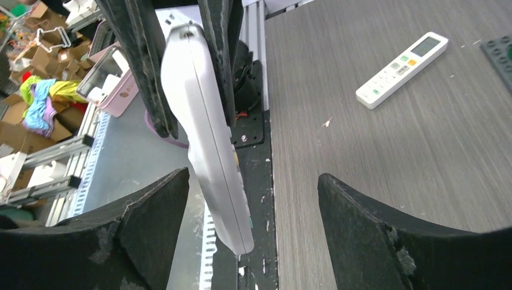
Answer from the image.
(1) how long is the thing, the white remote control at (427, 48)
Solution: 15.5 centimeters
